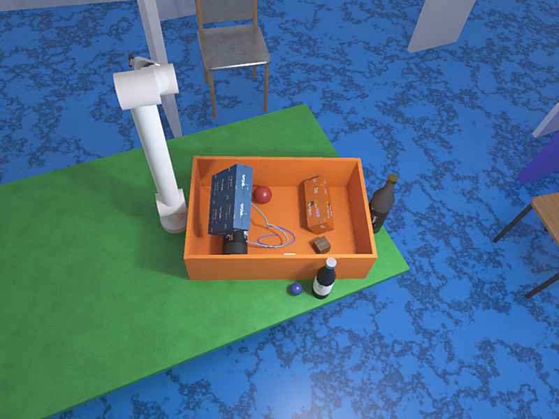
> How far away does the block located at [321, 246] sit from the point where this was shot?
(A) 3.2 meters
(B) 1.5 meters
B
> The spot at pixel [393, 272] from the block located at [321, 246], distance?
(A) 0.2 meters
(B) 0.3 meters
B
> the depth at the box located at [230, 200]?
(A) 1.3 meters
(B) 2.6 meters
(C) 5.3 meters
A
> between the spot at pixel [393, 272] and the spot at pixel [372, 186] which is further from camera
(A) the spot at pixel [393, 272]
(B) the spot at pixel [372, 186]
B
> Measure the box located at [230, 200] to the bottle located at [382, 203], straight line.
(A) 1.0 meters
(B) 0.5 meters
B
> what is distance between the spot at pixel [372, 186] and the spot at pixel [344, 164]
(A) 0.8 meters
(B) 2.4 meters
(C) 1.4 meters
(D) 0.5 meters
C
> Depth of the bottle located at [382, 203] from the viewer?
(A) 1.4 meters
(B) 0.8 meters
(C) 2.6 meters
A
